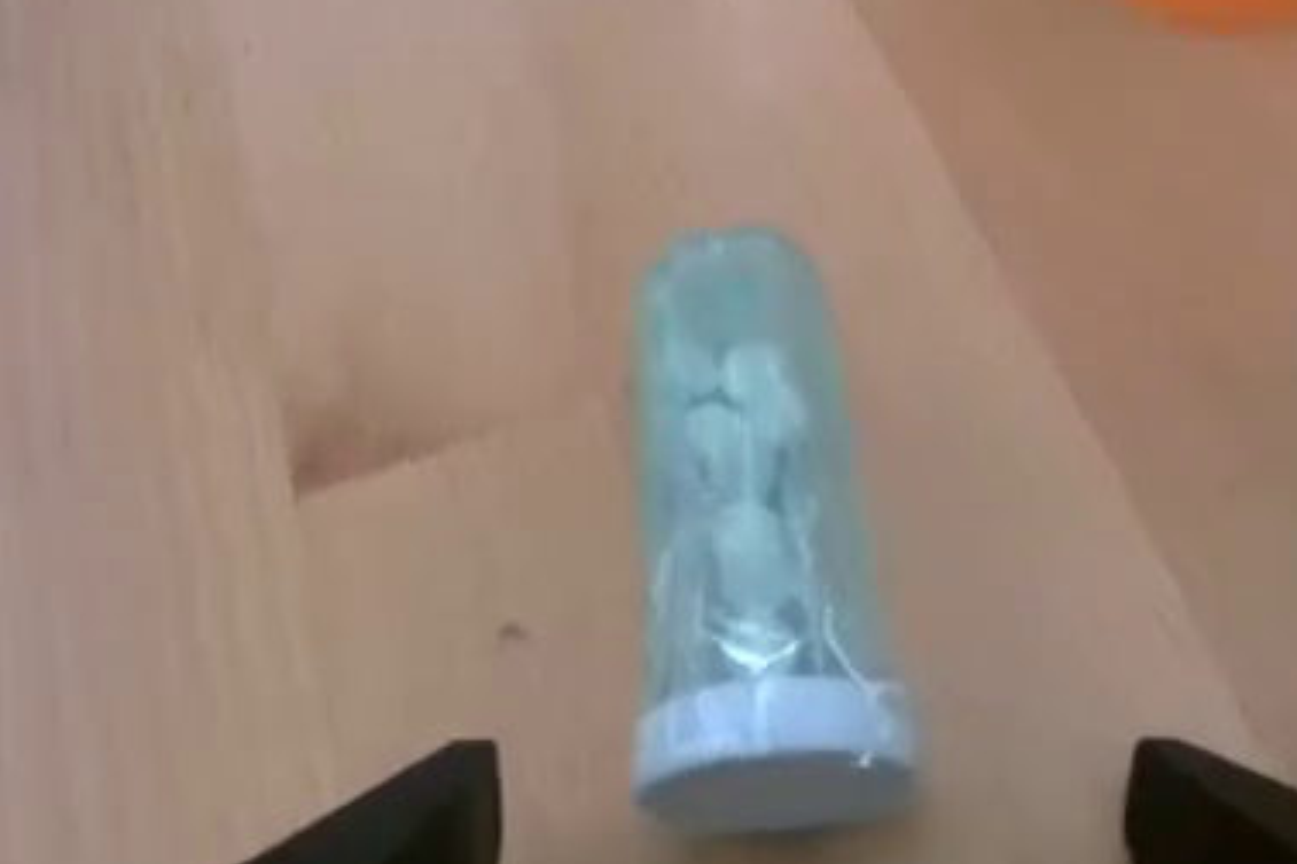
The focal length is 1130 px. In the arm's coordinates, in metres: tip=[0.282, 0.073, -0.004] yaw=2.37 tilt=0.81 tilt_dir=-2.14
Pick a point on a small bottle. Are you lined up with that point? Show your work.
Small bottle: pixel (775, 738)
Going straight down, the gripper lands at: (847, 789)
Gap right in the picture ≈ -0.003 m
Gap up in the picture ≈ 0.000 m
Picture right, in the arm's axes = (cos(yaw), sin(yaw)) = (cos(2.37), sin(2.37)) = (-0.717, 0.697)
Picture up, in the arm's axes = (-sin(yaw), cos(yaw)) = (-0.697, -0.717)
Move = gap right × picture right + gap up × picture up = -0.003 × (-0.717, 0.697) + 0.000 × (-0.697, -0.717) = (0.002, -0.002) m
Goal = tip + move = (0.282, 0.073) + (0.002, -0.002) = (0.284, 0.071) m
Length of the move = √(0.002² + (-0.002)²) = 0.003 m
Lined up (within 0.02 m)? 0.003 < 0.02, so yes
